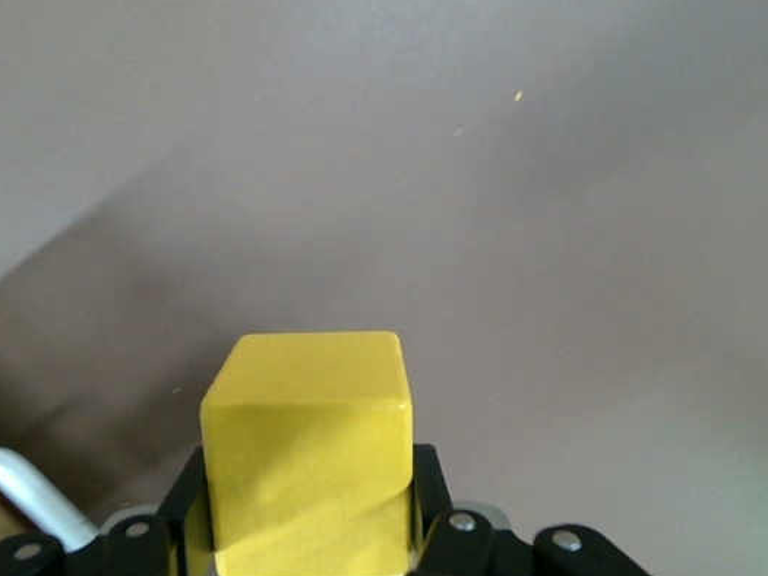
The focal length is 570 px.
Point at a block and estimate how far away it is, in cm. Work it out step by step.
Location: (306, 453)
Edges: (204, 457), (411, 457)
Apparent span = 411 − 204 = 207 px
True span ≈ 5.0 cm
Distance = focal length × true span / apparent span = 570 × 5.0 / 207 = 13.8 cm
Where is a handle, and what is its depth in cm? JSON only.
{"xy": [6, 483], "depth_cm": 25.7}
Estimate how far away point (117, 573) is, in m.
0.099
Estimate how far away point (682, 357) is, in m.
0.425
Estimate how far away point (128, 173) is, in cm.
36.7
